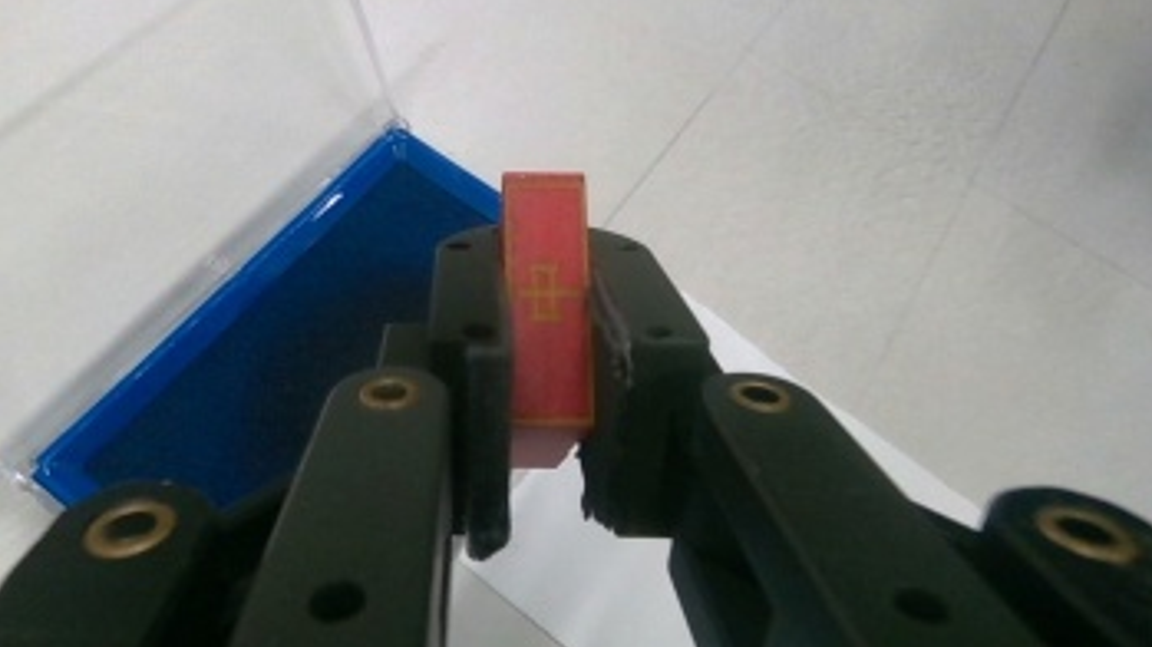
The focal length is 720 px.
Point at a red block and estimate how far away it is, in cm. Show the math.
Position in the image: (546, 196)
Opposite edges: (542, 171), (555, 465)
Span in pixels = sqrt((555 - 542)^2 + (465 - 171)^2) = 294 px
True span ≈ 4.4 cm
Depth = focal length * true span / span in pixels = 720 * 4.4 / 294 = 10.8 cm
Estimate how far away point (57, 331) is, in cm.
19.1
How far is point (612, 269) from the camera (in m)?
0.102
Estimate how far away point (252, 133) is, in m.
0.224
